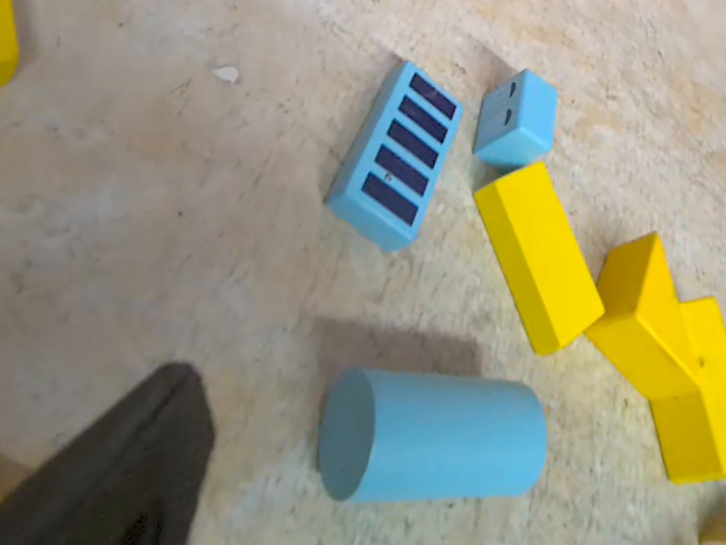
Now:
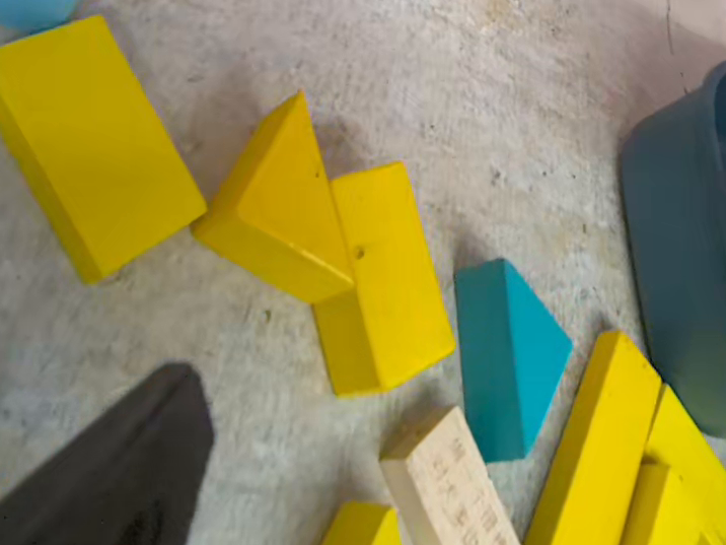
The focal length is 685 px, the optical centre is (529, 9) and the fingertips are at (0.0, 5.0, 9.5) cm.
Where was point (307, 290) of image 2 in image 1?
[656, 388]
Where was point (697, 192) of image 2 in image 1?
out of view
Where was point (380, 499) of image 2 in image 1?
out of view
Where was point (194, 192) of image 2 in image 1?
[597, 297]
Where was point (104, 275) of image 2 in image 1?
[562, 347]
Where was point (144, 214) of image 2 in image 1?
[577, 308]
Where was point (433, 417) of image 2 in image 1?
out of view
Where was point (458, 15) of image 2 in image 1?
[710, 182]
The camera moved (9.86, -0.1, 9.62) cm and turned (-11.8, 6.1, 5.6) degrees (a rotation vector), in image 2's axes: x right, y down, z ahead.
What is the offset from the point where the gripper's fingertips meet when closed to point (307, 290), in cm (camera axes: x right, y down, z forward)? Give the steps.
In image 1: (656, 388)
Lens distortion: small
Without the rotation = (656, 388) rotated by (11.8, -6.1, -5.6) degrees = (601, 207)
Parallax in x = 601 - 307 = 294 px
Pixels from centre = 601 - 529 = 72 px
Depth = (focal length * move right - pixels from centre * move ahead) / parallax = (685 * 9.86 - 72 * 9.62) / 294 = (6754.1 - 692.64) / 294 = 6061.46 / 294 = 20.6 cm
Right of the camera ≈ -6.7 cm
Down from the camera ≈ 7.9 cm
From the fingertips = (right, down, depth) - fingertips = (-6.7, 7.9, 20.6) - (0.0, 5.0, 9.5) = (-6.7, 2.9, 11.1) cm
Would the fingertips close on that exact spot? no
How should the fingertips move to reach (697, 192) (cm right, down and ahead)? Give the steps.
In image 1: out of view, so can't triangulate
Depth by eye ≈ 30.6 cm
Right of the camera ≈ 7.5 cm
Down from the camera ≈ 7.6 cm
From the fingertips = (right, down, depth) - fingertips = (7.5, 7.6, 30.6) - (0.0, 5.0, 9.5) = (7.5, 2.6, 21.1) cm
Would the fingertips close on that exact spot? no
